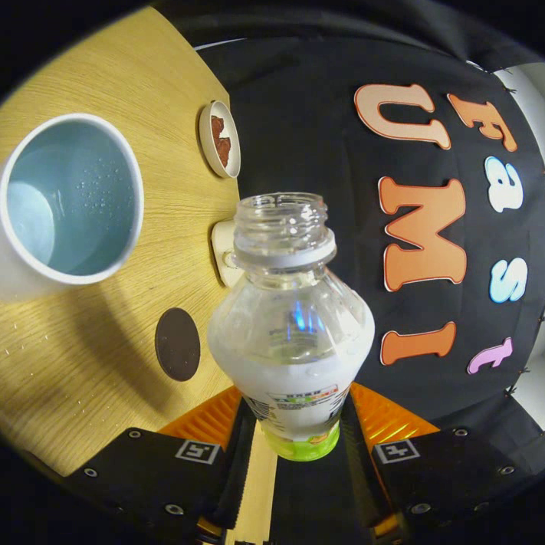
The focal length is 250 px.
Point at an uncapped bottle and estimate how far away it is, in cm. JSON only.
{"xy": [290, 323], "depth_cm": 7.9}
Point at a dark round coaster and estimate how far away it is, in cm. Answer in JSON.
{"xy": [177, 345], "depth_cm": 29.2}
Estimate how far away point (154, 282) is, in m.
0.271
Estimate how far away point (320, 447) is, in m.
0.133
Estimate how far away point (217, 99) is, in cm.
48.4
